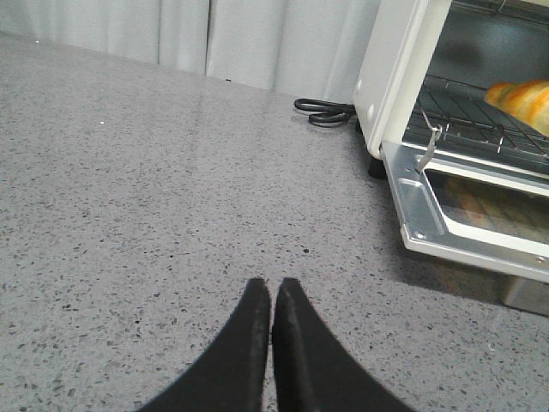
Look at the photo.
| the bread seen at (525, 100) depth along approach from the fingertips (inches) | 11.3 |
